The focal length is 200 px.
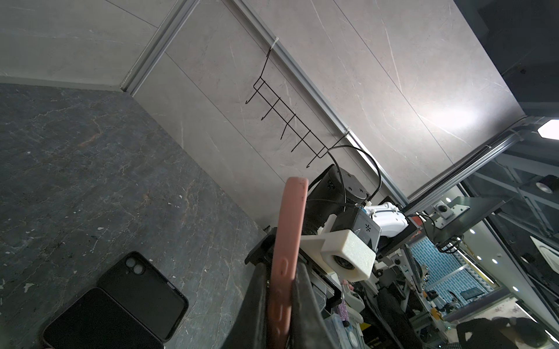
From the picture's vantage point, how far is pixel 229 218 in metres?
0.662

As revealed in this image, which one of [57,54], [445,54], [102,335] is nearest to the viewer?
[102,335]

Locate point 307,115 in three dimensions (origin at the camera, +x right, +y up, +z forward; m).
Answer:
(0.102, 0.171, 0.693)

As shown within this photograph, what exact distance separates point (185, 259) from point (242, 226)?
0.843ft

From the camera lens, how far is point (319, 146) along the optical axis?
715 mm

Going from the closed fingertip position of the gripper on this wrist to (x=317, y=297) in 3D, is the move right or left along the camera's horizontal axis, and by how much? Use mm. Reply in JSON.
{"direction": "right", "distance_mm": 37}

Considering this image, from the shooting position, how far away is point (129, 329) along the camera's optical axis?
11.73 inches

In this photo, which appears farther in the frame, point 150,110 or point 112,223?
point 150,110

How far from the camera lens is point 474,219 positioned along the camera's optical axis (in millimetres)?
575

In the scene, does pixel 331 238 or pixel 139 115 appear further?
pixel 139 115

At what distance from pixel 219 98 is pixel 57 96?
40.5 cm

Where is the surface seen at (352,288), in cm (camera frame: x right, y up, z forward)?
(36.3, -56.1, 96.3)

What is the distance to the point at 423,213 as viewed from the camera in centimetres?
71.5

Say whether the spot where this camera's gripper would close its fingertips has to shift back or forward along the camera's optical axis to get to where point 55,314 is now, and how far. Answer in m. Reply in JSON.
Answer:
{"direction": "forward", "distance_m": 0.160}

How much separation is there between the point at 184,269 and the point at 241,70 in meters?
0.589

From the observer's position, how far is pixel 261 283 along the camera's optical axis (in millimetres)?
79

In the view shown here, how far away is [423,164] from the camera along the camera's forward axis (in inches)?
27.43

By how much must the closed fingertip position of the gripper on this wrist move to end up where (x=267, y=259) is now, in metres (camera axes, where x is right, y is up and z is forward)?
(-0.011, -0.033, 0.093)

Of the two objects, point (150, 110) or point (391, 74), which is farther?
point (150, 110)

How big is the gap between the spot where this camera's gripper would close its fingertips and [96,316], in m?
0.354

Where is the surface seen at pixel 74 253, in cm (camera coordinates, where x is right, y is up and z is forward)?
(-32.2, -12.8, 30.8)

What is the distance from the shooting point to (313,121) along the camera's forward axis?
0.696 meters

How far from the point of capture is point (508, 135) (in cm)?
61.0

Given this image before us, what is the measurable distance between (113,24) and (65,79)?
186mm

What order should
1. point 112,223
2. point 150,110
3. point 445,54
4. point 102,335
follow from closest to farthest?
1. point 102,335
2. point 112,223
3. point 445,54
4. point 150,110

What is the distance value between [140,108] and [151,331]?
630 mm

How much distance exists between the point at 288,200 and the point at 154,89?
2.784 feet
